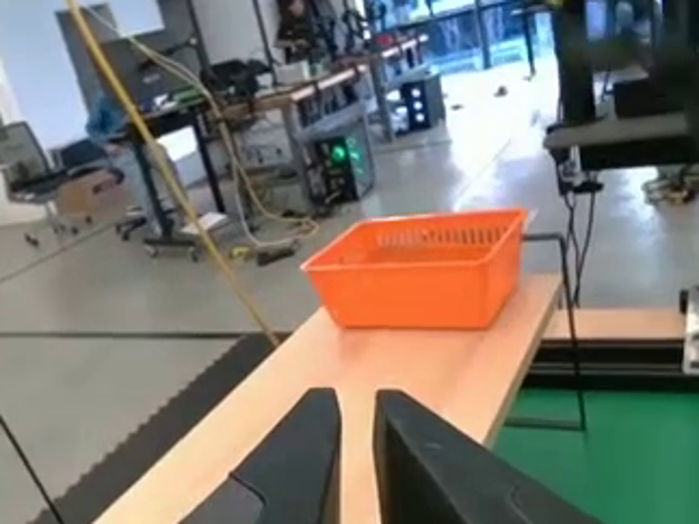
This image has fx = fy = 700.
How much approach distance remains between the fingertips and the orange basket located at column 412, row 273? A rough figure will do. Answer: 39 cm
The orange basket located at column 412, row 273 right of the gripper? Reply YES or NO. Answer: YES
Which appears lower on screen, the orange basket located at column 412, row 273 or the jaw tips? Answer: the jaw tips
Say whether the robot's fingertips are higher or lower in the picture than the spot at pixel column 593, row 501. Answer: higher
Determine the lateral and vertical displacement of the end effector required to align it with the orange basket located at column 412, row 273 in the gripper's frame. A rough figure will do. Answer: right: 8 cm and down: 10 cm
